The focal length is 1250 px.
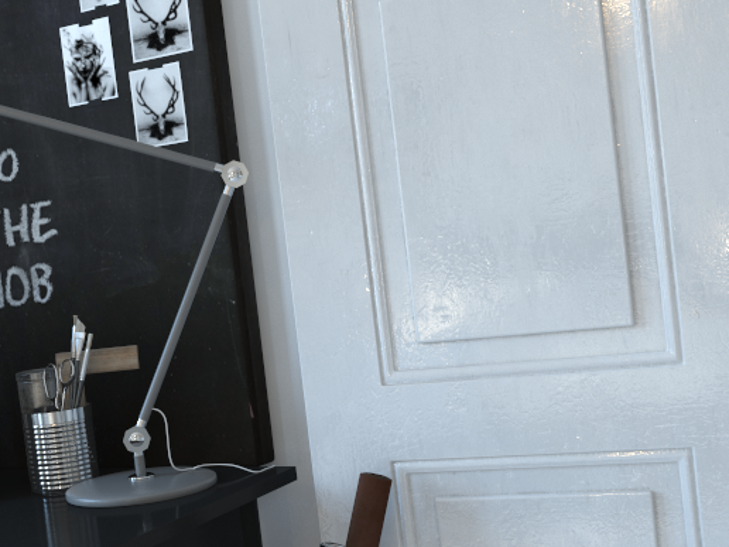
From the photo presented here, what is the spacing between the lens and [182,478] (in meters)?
1.84

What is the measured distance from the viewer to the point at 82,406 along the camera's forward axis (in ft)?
6.54

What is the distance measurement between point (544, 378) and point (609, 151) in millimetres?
321

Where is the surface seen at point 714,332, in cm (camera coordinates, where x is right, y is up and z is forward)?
(46, -8, 169)

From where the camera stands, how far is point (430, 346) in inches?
71.3

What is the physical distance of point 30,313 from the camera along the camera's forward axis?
7.34 feet

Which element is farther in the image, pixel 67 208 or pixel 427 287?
pixel 67 208

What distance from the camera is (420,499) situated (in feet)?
6.01

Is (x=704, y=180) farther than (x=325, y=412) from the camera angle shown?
No

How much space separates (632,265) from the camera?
1.72 metres

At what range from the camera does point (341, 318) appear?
1839mm

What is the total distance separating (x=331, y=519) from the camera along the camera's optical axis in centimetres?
186

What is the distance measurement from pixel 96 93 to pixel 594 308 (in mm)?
939

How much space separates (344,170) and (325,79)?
13 cm

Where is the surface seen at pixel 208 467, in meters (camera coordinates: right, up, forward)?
(-0.26, -0.33, 2.10)

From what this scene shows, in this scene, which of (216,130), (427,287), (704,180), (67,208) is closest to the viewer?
(704,180)

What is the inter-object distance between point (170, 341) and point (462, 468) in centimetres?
47

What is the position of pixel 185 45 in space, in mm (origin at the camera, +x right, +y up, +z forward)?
(-293, 373, 2046)

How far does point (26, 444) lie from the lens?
6.73 ft

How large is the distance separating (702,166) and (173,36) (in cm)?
88

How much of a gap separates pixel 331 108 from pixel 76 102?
561 mm

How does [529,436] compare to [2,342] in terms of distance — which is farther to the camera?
[2,342]

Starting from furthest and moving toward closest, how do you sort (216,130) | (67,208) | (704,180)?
(67,208), (216,130), (704,180)
